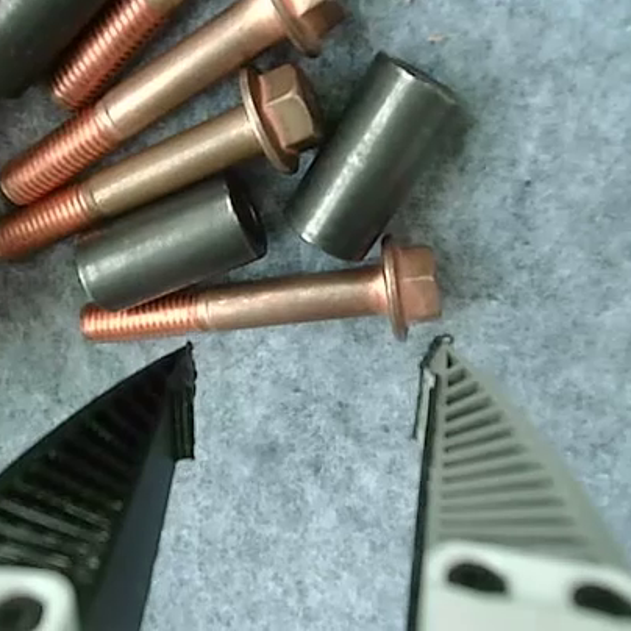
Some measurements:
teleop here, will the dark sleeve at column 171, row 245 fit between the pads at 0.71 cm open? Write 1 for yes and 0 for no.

0

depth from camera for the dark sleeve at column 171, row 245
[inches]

5.2 in

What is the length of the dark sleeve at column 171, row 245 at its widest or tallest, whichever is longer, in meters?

0.037 m

